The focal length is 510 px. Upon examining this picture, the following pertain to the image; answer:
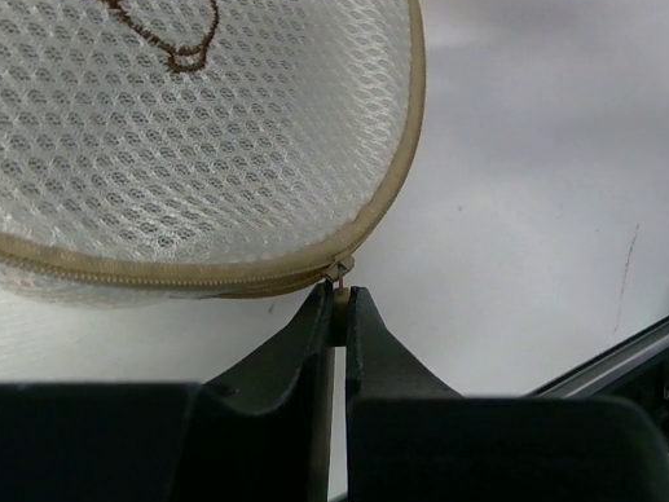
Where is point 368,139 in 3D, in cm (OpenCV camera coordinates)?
(1.0, -3.2, 14.6)

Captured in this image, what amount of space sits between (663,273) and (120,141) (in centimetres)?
46.3

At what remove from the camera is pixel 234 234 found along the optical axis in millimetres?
130

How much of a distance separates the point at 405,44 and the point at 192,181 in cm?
7.7

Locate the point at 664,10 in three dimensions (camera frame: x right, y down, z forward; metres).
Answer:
(0.327, -0.238, 0.471)

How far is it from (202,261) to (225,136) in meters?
0.034

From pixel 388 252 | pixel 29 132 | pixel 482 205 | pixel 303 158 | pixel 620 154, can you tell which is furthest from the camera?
pixel 620 154

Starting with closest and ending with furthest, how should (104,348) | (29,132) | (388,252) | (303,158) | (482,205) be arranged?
(29,132)
(303,158)
(104,348)
(388,252)
(482,205)

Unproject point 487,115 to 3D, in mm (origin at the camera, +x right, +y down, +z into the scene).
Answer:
(110, -98, 357)

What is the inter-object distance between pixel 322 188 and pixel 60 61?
68 mm

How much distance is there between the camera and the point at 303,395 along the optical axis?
0.241 ft

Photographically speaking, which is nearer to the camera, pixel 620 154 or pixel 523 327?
pixel 523 327

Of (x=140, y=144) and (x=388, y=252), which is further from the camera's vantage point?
(x=388, y=252)

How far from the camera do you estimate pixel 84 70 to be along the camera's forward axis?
0.386ft

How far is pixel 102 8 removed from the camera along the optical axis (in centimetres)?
12.0

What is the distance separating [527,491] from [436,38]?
359 mm

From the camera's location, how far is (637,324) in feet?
1.343

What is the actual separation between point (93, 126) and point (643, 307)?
1.449ft

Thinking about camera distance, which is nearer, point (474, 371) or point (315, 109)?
point (315, 109)

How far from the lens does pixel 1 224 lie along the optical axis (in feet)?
0.343

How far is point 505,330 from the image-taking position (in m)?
0.347

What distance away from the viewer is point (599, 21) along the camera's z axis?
42.5 cm

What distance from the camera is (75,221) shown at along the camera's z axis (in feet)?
0.370
